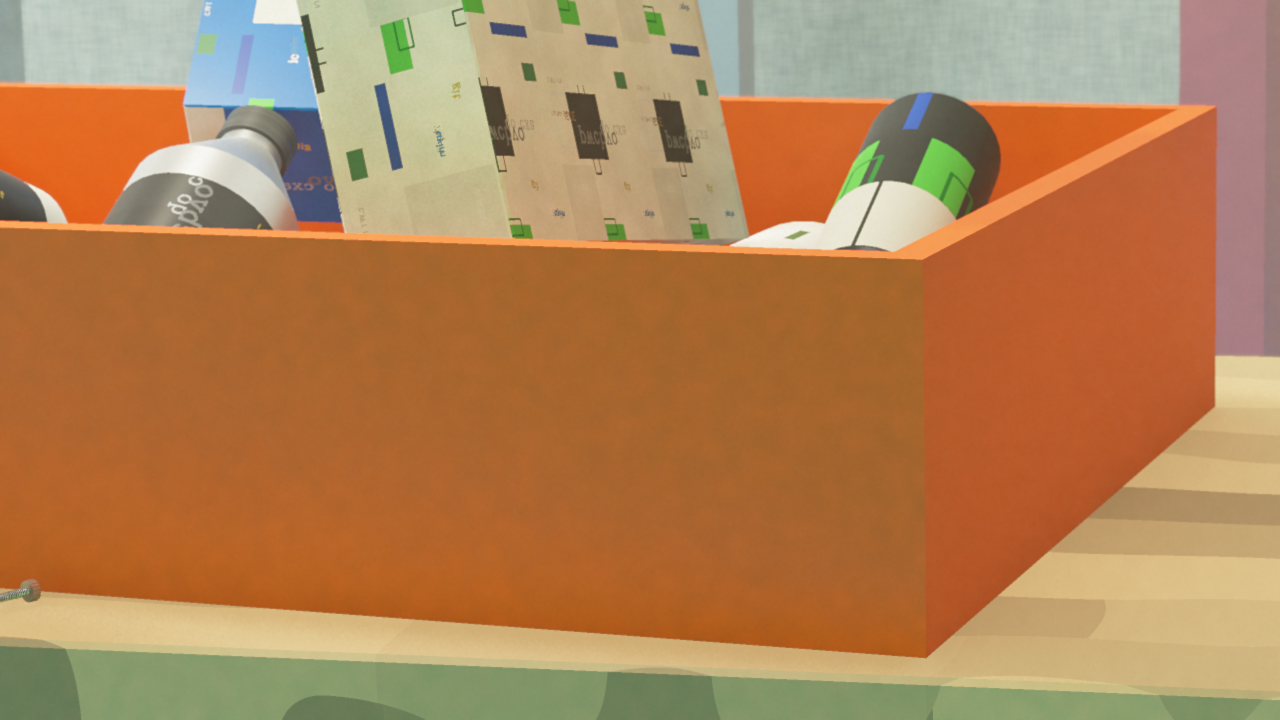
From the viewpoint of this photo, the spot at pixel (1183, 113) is 140.9 cm away.
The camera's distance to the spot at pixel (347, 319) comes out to 113.6 cm.
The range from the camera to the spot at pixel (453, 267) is 112.0 cm.
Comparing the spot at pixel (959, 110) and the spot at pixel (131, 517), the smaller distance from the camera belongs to the spot at pixel (131, 517).
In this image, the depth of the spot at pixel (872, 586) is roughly 108.8 cm.
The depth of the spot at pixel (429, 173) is 119.1 cm.
